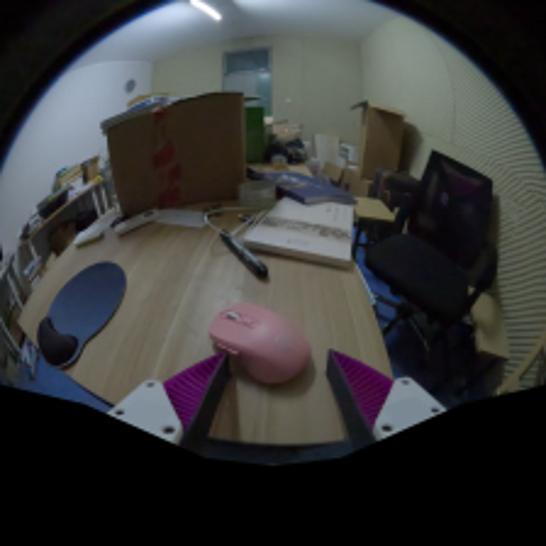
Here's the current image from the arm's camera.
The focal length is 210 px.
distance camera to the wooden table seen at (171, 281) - 29.8 centimeters
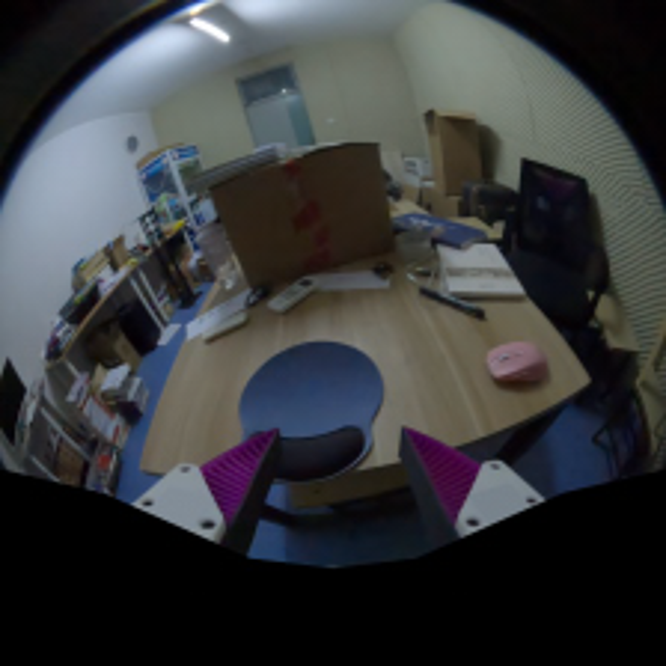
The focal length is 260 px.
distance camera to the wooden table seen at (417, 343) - 42.1 centimeters
